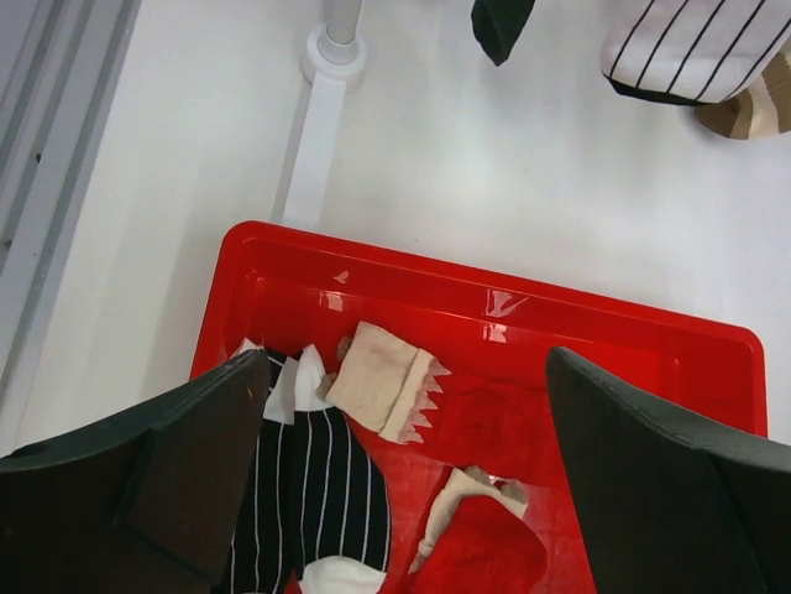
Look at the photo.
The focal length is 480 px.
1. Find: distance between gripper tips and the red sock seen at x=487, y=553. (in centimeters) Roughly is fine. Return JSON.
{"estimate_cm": 29}
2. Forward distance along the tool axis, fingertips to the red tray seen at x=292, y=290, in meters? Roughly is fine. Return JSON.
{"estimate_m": 0.17}
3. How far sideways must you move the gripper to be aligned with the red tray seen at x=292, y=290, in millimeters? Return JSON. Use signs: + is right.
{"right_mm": -91}
